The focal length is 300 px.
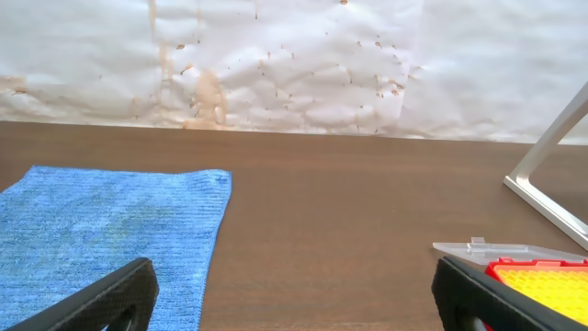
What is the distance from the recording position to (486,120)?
641mm

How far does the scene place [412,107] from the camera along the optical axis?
61.7 centimetres

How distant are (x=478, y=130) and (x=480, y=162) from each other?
0.407 feet

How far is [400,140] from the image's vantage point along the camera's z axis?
2.071ft

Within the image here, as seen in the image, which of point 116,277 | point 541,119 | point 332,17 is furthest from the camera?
point 541,119

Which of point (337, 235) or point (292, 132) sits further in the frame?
point (292, 132)

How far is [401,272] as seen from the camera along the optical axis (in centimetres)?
32.2

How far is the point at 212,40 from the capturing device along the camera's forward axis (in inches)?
21.62

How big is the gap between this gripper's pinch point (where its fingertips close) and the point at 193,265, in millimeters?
244

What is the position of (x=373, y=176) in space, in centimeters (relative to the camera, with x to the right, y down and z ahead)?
(14.2, 1.7, 49.4)

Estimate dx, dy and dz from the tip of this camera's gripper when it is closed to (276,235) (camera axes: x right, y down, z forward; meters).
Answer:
(-0.014, 0.048, 0.262)

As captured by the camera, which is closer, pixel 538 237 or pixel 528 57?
pixel 538 237

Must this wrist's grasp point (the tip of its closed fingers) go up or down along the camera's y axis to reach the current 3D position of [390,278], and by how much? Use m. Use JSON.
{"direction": "down", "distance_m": 0.083}

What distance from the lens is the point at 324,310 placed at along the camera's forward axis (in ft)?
0.910

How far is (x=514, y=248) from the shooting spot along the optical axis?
362 millimetres

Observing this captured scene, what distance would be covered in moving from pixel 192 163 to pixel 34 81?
14.82 inches

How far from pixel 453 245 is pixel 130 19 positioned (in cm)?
62.2

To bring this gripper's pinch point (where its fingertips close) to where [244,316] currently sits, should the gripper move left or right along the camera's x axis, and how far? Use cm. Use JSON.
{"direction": "left", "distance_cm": 3.9}

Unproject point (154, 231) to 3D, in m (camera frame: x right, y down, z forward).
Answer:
(-0.156, 0.076, 0.349)

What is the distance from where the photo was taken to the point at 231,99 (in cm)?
60.0

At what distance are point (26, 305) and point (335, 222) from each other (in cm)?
32.3

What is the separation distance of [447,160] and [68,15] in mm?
736

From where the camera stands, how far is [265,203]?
0.413 m

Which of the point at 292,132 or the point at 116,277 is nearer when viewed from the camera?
the point at 116,277

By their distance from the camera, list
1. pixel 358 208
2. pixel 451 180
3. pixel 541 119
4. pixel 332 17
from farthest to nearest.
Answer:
1. pixel 541 119
2. pixel 332 17
3. pixel 451 180
4. pixel 358 208

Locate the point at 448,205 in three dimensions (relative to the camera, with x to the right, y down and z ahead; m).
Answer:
(0.236, 0.057, 0.435)

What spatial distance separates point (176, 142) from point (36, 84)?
0.305 meters
